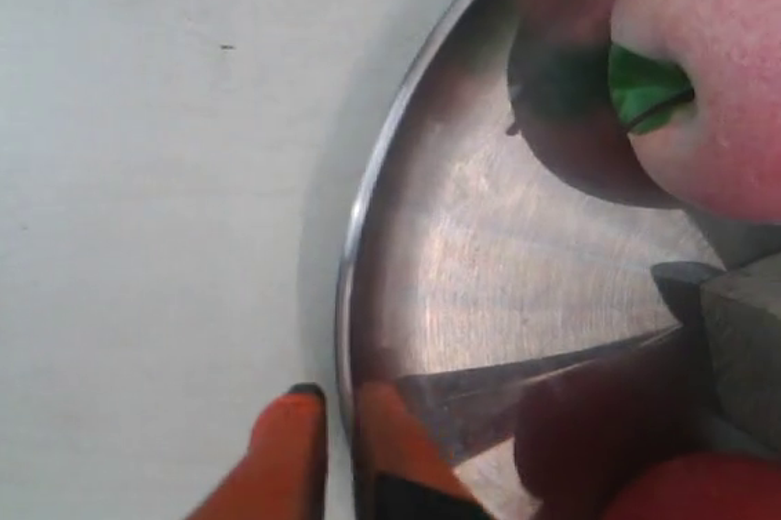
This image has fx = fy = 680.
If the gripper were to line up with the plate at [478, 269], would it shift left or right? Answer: right
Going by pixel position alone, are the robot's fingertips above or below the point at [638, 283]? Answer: below
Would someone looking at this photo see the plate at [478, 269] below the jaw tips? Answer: no
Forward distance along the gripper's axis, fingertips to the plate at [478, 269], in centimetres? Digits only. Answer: 6.1
